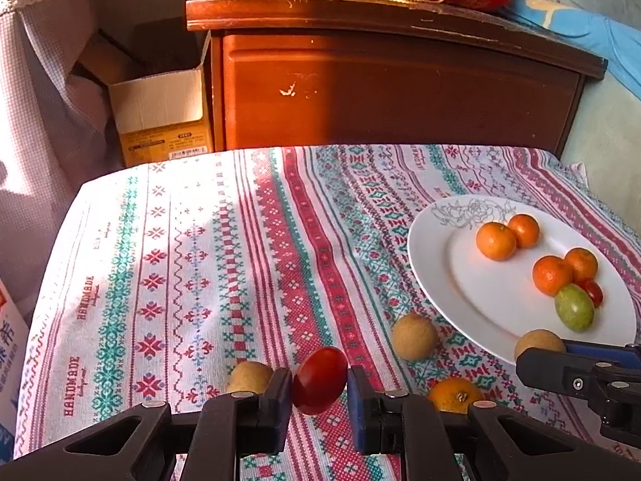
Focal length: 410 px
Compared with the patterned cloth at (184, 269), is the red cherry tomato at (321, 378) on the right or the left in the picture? Right.
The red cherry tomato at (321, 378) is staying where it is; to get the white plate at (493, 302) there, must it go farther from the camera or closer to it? Closer.
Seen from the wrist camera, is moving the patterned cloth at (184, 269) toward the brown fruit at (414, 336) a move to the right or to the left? Right.
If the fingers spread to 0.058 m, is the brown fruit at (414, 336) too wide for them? Nope.
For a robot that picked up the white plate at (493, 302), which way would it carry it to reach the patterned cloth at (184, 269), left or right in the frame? Left.
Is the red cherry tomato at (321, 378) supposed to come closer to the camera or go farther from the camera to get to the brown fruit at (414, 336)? Farther.
